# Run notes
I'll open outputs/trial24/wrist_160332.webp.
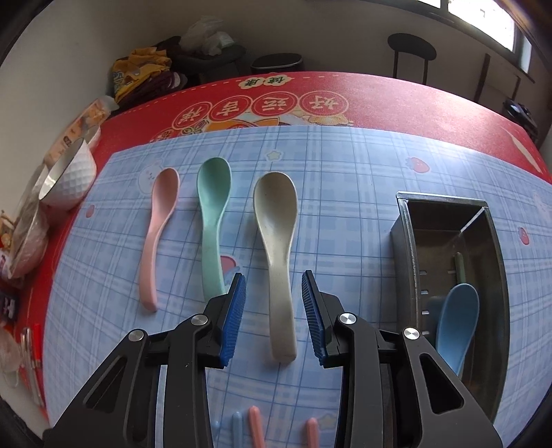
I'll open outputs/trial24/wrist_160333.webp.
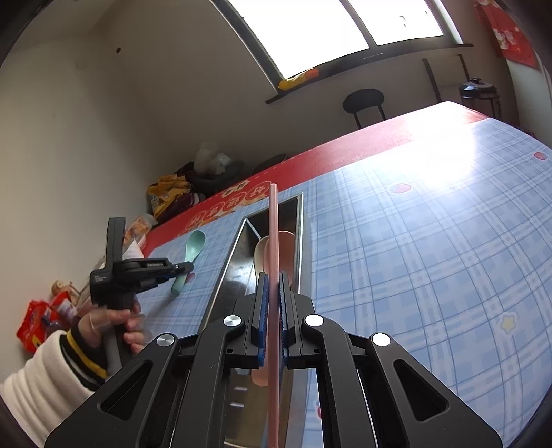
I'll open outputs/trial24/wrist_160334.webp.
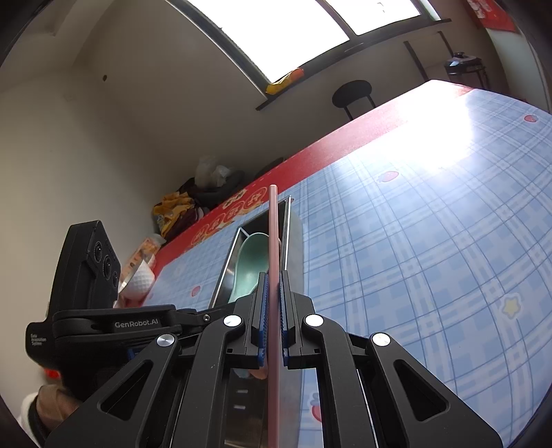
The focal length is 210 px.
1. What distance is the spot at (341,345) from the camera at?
6.3 cm.
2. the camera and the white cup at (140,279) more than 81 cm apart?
Nope.
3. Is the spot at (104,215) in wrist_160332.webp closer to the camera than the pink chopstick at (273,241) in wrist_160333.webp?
Nope.
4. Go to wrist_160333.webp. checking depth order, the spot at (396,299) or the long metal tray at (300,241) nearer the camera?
The spot at (396,299).
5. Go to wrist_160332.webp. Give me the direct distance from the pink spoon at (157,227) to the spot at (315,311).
16.5 cm.
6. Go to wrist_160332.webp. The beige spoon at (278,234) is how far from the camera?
15.8 cm.
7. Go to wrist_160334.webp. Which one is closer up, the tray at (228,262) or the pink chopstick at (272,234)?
The pink chopstick.
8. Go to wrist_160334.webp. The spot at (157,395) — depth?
4.1 cm.
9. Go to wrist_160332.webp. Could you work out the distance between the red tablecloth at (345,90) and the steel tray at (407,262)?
30.0 cm.
